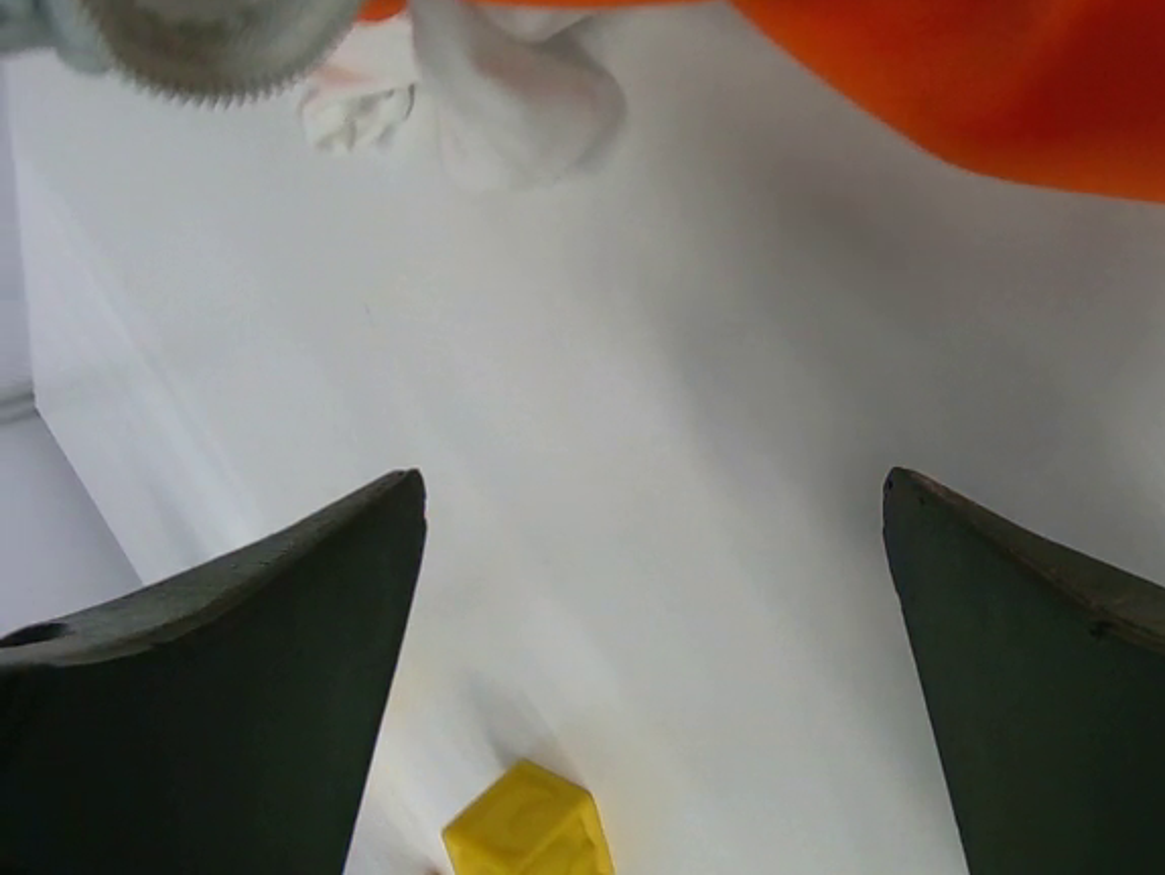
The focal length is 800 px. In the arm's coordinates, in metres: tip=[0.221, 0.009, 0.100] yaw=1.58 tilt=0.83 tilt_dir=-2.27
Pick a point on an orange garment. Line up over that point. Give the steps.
Orange garment: pixel (1103, 47)
Going straight down, the gripper lands at: (868, 359)
Offset right in the image ≈ 0.050 m
Offset up in the image ≈ 0.076 m
Image right, in the arm's axes = (cos(yaw), sin(yaw)) = (cos(1.58), sin(1.58)) = (-0.009, 1.000)
Image up, in the arm's axes = (-sin(yaw), cos(yaw)) = (-1.000, -0.009)
Move = offset right × image right + offset up × image up = 0.050 × (-0.009, 1.000) + 0.076 × (-1.000, -0.009) = (-0.076, 0.049) m
New position = tip + move = (0.221, 0.009) + (-0.076, 0.049) = (0.145, 0.058) m
Length of the move = √((-0.076)² + 0.049²) = 0.090 m
Lined up already (within 0.02 m)? 0.090 ≥ 0.02, so no
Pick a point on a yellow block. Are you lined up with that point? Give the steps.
Yellow block: pixel (534, 825)
Going straight down, the gripper lands at: (868, 359)
Offset right in the image ≈ -0.141 m
Offset up in the image ≈ -0.267 m
Image right, in the arm's axes = (cos(yaw), sin(yaw)) = (cos(1.58), sin(1.58)) = (-0.009, 1.000)
Image up, in the arm's axes = (-sin(yaw), cos(yaw)) = (-1.000, -0.009)
Move = offset right × image right + offset up × image up = -0.141 × (-0.009, 1.000) + (-0.267) × (-1.000, -0.009) = (0.268, -0.139) m
New position = tip + move = (0.221, 0.009) + (0.268, -0.139) = (0.489, -0.130) m
Length of the move = √(0.268² + (-0.139)²) = 0.302 m
Lined up (within 0.02 m)? 0.302 ≥ 0.02, so no
